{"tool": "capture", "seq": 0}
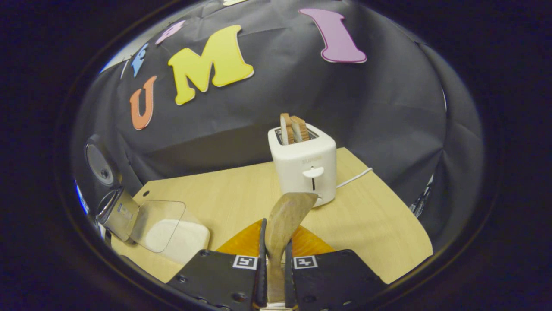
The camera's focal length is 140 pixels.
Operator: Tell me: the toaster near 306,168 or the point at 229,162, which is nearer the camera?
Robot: The toaster near 306,168 sits closer.
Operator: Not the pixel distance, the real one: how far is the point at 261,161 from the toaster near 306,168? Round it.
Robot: The distance is about 31 cm.
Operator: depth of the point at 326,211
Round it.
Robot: 28 cm from the camera.
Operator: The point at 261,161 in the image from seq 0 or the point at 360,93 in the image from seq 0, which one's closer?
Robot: The point at 360,93 in the image from seq 0, I think.
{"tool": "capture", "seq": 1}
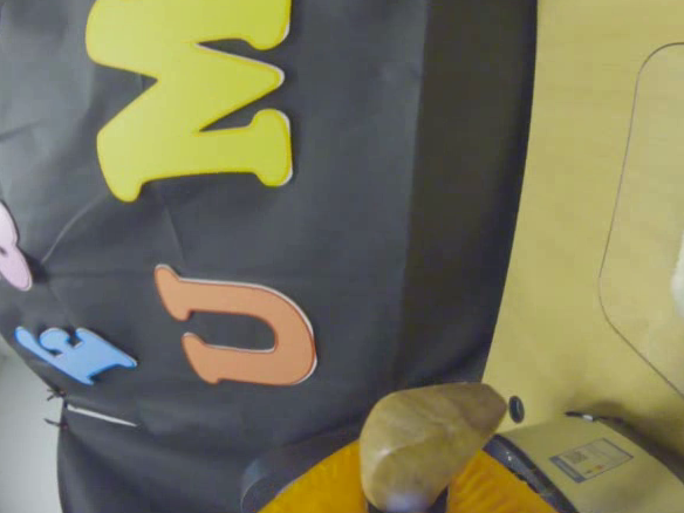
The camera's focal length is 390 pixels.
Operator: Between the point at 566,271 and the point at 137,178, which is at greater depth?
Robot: The point at 137,178 is farther.
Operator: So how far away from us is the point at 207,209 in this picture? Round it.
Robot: It's roughly 57 cm from the lens.
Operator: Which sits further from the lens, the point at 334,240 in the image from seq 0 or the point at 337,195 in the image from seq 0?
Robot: My answer is the point at 337,195 in the image from seq 0.
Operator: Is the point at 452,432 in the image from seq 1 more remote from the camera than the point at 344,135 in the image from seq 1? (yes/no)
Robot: No
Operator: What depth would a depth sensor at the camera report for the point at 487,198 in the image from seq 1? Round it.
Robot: I'd estimate 57 cm.
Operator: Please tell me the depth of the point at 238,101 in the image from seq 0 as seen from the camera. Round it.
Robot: 40 cm from the camera.
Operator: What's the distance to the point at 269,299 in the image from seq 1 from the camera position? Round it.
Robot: 66 cm, roughly.
